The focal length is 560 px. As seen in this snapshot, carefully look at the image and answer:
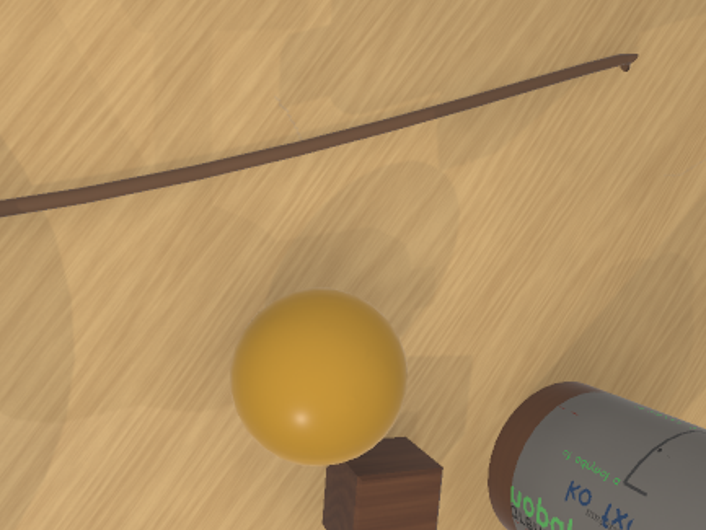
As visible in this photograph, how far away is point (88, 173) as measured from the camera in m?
0.16

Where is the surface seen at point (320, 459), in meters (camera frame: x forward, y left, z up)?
(0.142, 0.008, -0.050)

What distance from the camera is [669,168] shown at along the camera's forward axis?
233 mm

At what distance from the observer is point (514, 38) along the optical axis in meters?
0.20

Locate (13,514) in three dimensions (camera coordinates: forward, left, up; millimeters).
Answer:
(156, 94, -70)

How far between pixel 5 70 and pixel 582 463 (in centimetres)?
19.9

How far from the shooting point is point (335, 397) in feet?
0.44

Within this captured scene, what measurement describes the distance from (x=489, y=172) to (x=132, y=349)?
132 mm

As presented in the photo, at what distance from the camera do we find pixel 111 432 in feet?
0.54

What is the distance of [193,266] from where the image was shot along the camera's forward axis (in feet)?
0.55

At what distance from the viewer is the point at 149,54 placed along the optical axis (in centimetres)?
16.0

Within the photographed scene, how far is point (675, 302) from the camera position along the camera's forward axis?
0.794 ft
